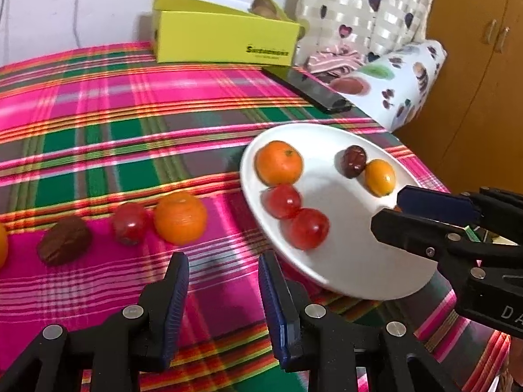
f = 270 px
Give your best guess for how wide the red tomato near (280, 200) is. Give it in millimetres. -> The real-world width of the red tomato near (280, 200) is close to 28mm.
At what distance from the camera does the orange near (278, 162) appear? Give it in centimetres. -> The camera sees the orange near (278, 162) at a depth of 21.2cm.
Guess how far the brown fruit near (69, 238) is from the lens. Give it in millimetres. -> Seen from the camera, the brown fruit near (69, 238) lies at a depth of 151mm.
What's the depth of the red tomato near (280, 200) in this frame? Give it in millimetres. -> Looking through the camera, the red tomato near (280, 200) is about 195mm away.
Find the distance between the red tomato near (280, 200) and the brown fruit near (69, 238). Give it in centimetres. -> The distance of the red tomato near (280, 200) from the brown fruit near (69, 238) is about 14.8cm.
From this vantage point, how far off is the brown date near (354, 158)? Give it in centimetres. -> The brown date near (354, 158) appears at a camera distance of 24.8cm.
